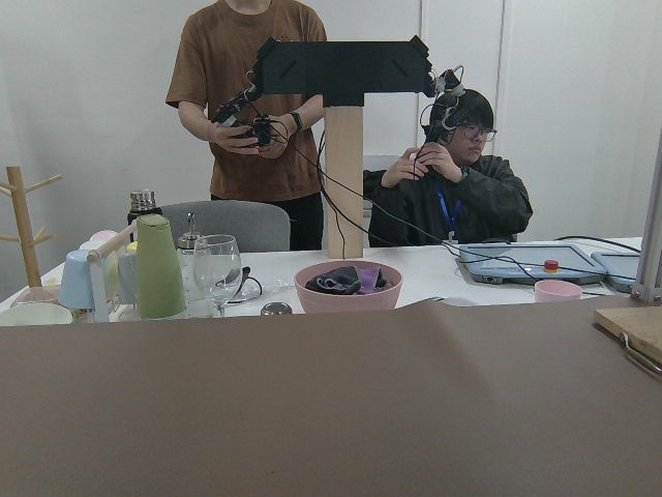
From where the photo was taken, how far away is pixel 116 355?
0.588m

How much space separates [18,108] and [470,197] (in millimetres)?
2183

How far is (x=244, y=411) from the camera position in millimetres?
473

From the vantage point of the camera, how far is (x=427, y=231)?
58.26 inches

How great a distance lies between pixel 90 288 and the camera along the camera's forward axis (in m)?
0.794

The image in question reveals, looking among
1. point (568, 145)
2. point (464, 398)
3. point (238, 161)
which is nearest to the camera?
point (464, 398)

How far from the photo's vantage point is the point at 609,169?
2677mm

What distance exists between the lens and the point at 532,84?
2.505 metres

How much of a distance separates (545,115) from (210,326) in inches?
96.37

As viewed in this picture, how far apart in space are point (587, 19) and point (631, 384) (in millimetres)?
2535

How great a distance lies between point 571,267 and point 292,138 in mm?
897

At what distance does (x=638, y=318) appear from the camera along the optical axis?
24.41 inches

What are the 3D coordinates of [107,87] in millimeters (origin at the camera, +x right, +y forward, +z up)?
(-1083, 2318, 790)

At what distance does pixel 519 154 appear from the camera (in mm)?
2609

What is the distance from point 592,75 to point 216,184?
82.43 inches

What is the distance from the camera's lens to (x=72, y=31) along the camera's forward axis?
2231 millimetres

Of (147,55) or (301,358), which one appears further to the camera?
(147,55)

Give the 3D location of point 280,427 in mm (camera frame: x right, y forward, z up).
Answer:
(-47, 448, -164)

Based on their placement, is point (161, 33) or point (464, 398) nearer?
point (464, 398)

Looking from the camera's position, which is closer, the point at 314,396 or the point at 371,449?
the point at 371,449

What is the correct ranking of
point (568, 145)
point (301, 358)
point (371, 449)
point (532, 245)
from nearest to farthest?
1. point (371, 449)
2. point (301, 358)
3. point (532, 245)
4. point (568, 145)

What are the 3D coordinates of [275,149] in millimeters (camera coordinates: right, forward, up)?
(-171, 1474, 311)

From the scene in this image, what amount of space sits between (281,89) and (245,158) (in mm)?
416
